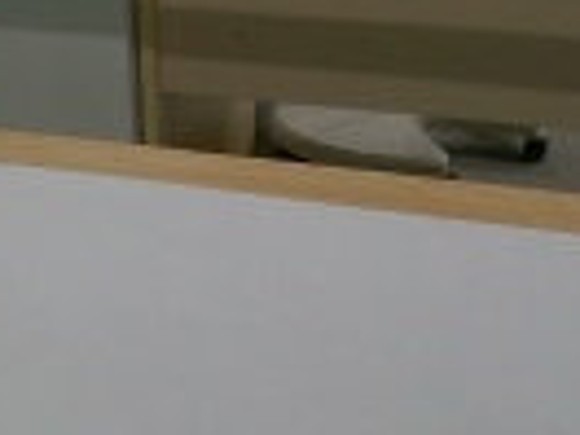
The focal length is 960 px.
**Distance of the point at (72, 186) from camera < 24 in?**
Yes.

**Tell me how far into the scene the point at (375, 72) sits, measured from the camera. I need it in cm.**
It's roughly 147.4 cm from the lens.

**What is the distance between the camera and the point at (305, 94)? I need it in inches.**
I'd estimate 59.6 in.

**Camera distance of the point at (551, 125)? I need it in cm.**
Estimated at 144.1 cm.

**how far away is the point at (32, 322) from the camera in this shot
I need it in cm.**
About 30.7 cm from the camera.

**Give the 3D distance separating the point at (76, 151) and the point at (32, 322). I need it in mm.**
About 219 mm, straight-line.

